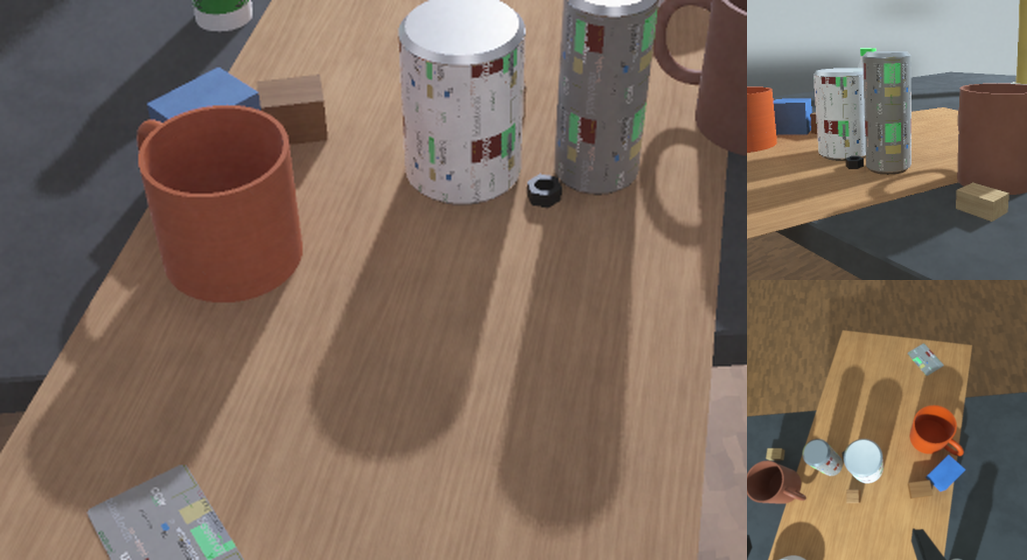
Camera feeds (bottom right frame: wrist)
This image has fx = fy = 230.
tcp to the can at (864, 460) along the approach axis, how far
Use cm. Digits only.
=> 28.6
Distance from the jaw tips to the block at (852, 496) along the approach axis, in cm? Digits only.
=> 31.1
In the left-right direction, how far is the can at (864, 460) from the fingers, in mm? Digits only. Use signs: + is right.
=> 40
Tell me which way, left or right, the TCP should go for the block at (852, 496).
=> right
